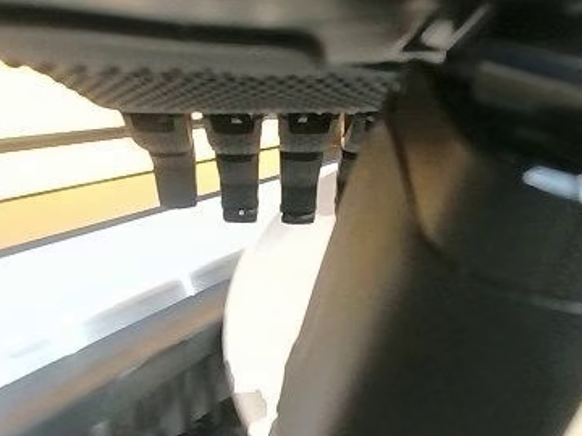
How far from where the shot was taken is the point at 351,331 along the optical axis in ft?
0.220

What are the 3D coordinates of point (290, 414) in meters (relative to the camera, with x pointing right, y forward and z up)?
(0.000, 0.082, -0.034)

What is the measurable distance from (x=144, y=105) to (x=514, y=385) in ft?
0.232

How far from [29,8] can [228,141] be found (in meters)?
0.084

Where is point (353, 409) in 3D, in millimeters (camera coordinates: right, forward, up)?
(9, 68, -27)

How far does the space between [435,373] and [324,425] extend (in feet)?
0.065

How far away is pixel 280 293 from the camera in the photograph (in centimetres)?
33.8

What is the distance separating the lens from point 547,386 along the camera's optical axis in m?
0.061

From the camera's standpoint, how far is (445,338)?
0.199ft

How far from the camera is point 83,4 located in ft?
0.170

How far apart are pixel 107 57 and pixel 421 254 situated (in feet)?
0.147

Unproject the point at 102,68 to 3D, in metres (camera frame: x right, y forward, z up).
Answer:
(-0.025, 0.066, 0.019)

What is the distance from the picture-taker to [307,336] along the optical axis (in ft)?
0.260

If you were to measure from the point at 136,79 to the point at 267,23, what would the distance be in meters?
0.026

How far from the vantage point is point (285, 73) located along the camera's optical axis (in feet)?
0.220

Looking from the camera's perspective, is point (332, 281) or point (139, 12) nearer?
point (139, 12)

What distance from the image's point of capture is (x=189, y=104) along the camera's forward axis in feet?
0.276

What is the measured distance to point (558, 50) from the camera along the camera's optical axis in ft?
0.178
